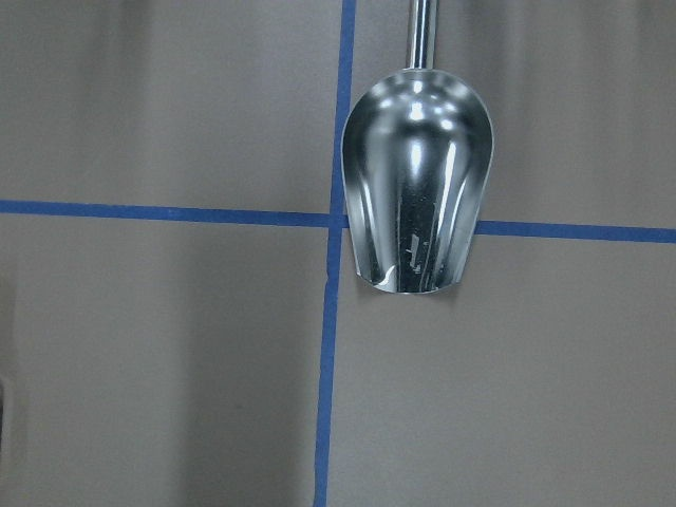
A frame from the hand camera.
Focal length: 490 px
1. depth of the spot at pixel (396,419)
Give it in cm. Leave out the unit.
34.7
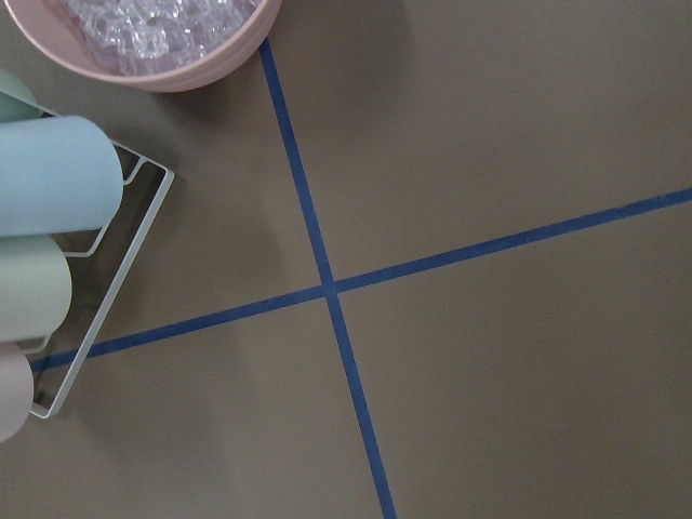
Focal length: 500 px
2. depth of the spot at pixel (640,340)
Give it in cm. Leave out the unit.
38.6
